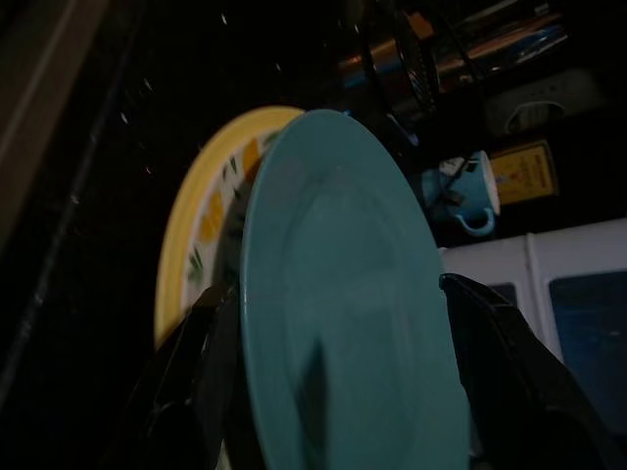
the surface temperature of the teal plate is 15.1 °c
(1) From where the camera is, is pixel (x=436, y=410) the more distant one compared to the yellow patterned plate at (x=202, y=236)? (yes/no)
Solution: yes
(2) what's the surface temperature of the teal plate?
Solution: the teal plate's surface temperature is 15.1 °c.
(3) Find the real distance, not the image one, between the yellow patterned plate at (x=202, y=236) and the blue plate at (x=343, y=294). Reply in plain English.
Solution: Around 8.3 cm.
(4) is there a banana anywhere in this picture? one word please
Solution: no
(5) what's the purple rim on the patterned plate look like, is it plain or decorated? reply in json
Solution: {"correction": "the rim isn't purple, it's yellow at the edge", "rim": "decorated with yellow and green shapes"}
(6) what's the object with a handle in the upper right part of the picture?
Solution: it's a blue mug.
